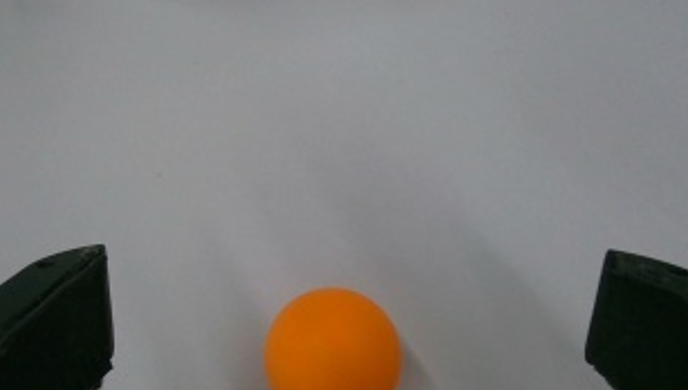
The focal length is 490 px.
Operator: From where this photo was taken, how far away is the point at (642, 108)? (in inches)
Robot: 9.8 in.
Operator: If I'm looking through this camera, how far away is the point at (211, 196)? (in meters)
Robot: 0.195 m.
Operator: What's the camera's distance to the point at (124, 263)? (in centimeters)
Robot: 17.3 cm.
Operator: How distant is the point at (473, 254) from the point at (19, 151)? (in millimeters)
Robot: 195 mm.
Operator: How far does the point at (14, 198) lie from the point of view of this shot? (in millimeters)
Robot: 186 mm.
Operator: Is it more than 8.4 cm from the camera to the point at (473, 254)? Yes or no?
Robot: Yes.
